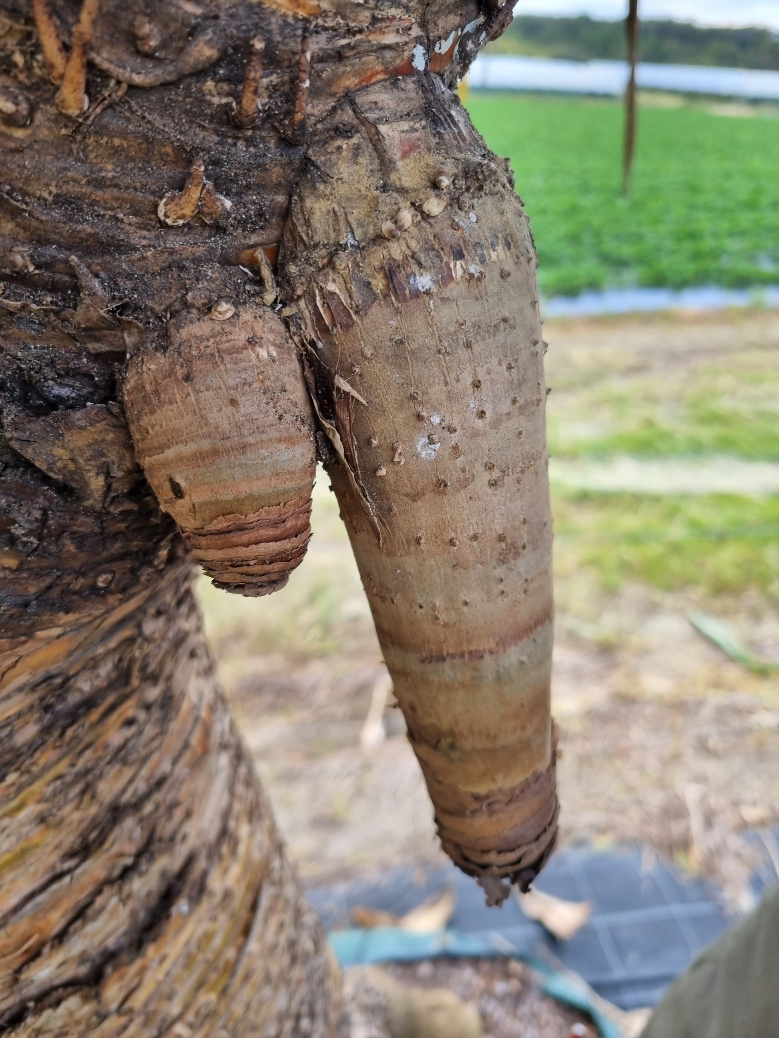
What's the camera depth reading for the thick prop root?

Roughly 35 centimetres.

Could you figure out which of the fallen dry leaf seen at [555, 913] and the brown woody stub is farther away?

The fallen dry leaf is more distant.

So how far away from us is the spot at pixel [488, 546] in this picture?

I'd estimate 37 centimetres.

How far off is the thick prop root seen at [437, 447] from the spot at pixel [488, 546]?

That's roughly 4 centimetres.

